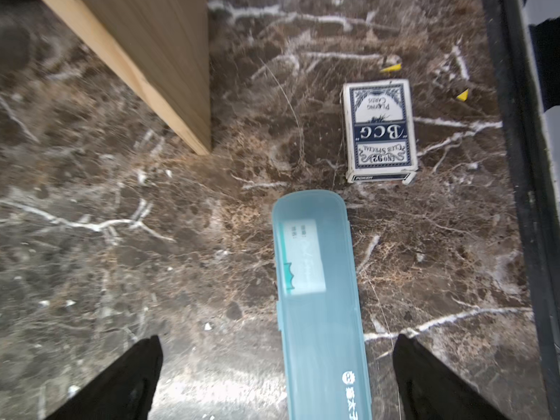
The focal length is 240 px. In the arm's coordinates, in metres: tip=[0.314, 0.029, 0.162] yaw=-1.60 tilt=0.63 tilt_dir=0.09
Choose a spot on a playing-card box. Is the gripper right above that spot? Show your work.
Playing-card box: pixel (379, 125)
Where the gripper would land: (287, 292)
Error right in the image ≈ 0.092 m
Error up in the image ≈ 0.154 m
Image right, in the arm's axes = (cos(yaw), sin(yaw)) = (cos(-1.60), sin(-1.60)) = (-0.029, -1.000)
Image up, in the arm's axes = (-sin(yaw), cos(yaw)) = (1.000, -0.029)
Move = error right × image right + error up × image up = 0.092 × (-0.029, -1.000) + 0.154 × (1.000, -0.029) = (0.151, -0.096) m
Goal = tip + move = (0.314, 0.029) + (0.151, -0.096) = (0.465, -0.067) m
Length of the move = √(0.151² + (-0.096)²) = 0.179 m
Lined up (within 0.02 m)? 0.179 ≥ 0.02, so no
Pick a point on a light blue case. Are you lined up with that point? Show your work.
Light blue case: pixel (319, 315)
Where the gripper would land: (287, 292)
Error right in the image ≈ 0.030 m
Error up in the image ≈ -0.019 m
Image right, in the arm's axes = (cos(yaw), sin(yaw)) = (cos(-1.60), sin(-1.60)) = (-0.029, -1.000)
Image up, in the arm's axes = (-sin(yaw), cos(yaw)) = (1.000, -0.029)
Move = error right × image right + error up × image up = 0.030 × (-0.029, -1.000) + (-0.019) × (1.000, -0.029) = (-0.020, -0.029) m
Goal = tip + move = (0.314, 0.029) + (-0.020, -0.029) = (0.294, 0.000) m
Length of the move = √((-0.020)² + (-0.029)²) = 0.035 m
Lined up (within 0.02 m)? 0.035 ≥ 0.02, so no
